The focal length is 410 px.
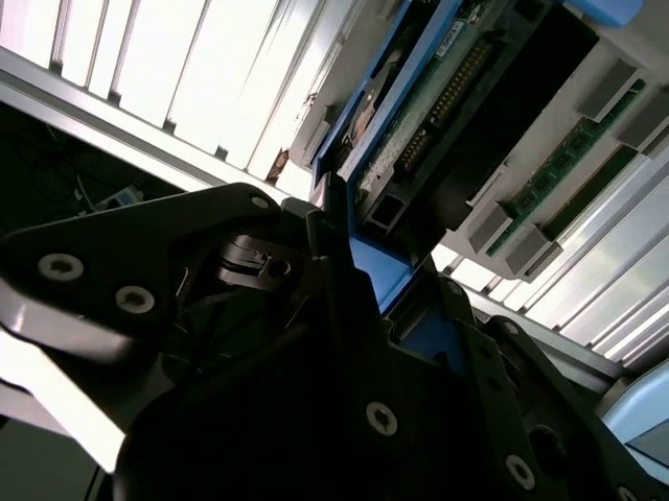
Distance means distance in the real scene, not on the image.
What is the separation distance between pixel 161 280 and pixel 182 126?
245 mm

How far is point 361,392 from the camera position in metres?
0.068

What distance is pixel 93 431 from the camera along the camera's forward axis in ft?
0.208

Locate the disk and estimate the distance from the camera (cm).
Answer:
(439, 116), 12.1 cm

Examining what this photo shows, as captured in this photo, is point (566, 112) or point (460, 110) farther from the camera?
point (566, 112)

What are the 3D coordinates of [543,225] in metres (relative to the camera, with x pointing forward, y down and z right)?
(0.306, -0.017, 0.156)

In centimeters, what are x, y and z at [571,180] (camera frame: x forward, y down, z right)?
(28.7, -4.8, 16.7)

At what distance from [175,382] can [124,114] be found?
0.889ft

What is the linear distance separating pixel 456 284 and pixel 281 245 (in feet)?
0.192

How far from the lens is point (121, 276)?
0.071 metres

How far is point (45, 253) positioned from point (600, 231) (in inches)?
13.93

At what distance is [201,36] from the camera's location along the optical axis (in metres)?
0.259

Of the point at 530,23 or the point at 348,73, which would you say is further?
the point at 348,73

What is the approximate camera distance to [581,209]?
284 millimetres

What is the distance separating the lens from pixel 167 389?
0.068 meters

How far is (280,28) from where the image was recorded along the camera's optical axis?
0.255 meters

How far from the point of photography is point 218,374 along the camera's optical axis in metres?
0.069

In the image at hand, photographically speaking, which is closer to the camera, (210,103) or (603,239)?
(210,103)
